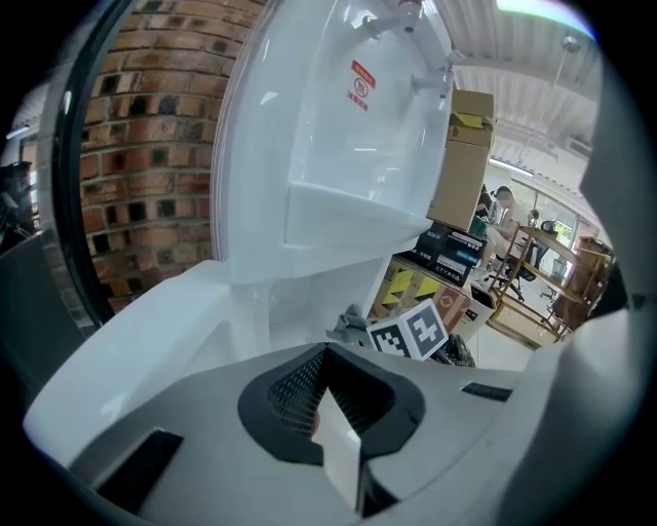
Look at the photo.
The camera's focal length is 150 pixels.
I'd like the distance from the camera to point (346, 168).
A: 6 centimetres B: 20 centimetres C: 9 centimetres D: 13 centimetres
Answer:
D
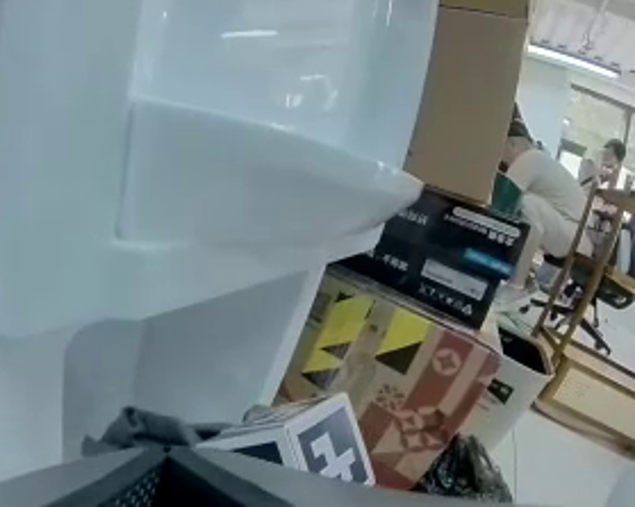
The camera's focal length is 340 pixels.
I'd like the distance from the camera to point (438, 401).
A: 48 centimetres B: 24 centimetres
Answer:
A
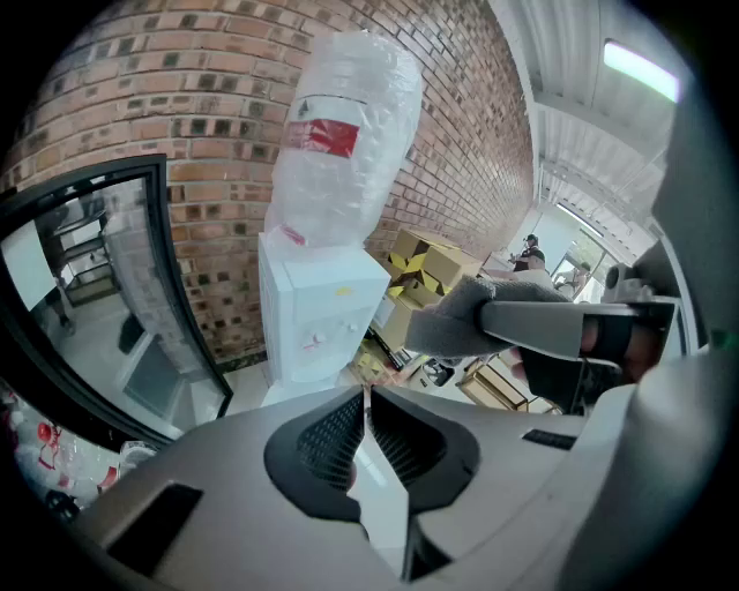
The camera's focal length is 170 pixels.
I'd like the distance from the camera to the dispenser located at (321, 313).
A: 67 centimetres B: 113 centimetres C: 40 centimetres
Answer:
C
